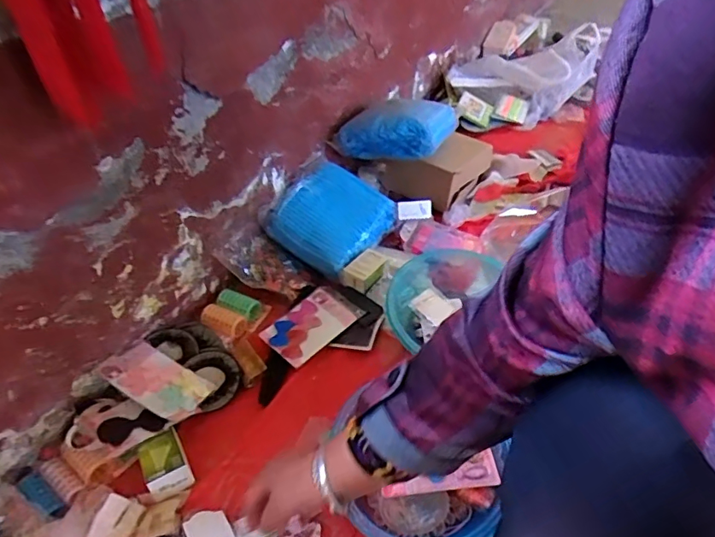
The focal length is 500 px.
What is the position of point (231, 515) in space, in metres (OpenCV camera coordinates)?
(-0.160, 0.312, 0.626)

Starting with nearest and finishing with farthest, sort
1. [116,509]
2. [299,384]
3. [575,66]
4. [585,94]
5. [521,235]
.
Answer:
[116,509] < [299,384] < [521,235] < [575,66] < [585,94]

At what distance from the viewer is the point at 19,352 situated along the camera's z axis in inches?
24.35

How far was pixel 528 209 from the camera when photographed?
1079 millimetres

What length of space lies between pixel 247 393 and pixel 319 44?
2.162ft

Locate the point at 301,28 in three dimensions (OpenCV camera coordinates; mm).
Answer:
(-105, -446, 922)

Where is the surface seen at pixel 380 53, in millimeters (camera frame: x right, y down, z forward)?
(54, -500, 1153)

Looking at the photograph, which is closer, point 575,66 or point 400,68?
point 400,68

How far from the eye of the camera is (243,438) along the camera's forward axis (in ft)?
2.339

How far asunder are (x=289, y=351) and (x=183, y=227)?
0.261 m

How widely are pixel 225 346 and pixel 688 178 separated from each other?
0.746m

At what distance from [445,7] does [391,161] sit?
59.0cm

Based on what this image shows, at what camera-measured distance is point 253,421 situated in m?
0.733

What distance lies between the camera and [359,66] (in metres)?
1.095

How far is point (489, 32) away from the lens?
1788 millimetres

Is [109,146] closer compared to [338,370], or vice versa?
[109,146]

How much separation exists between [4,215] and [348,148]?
0.672 meters

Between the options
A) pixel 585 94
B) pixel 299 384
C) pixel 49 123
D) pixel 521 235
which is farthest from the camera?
pixel 585 94

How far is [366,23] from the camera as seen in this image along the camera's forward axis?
1069 mm

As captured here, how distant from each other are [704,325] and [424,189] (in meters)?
0.934

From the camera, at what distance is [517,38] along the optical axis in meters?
1.771

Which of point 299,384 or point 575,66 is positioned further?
point 575,66

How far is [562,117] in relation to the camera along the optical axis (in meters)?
1.446
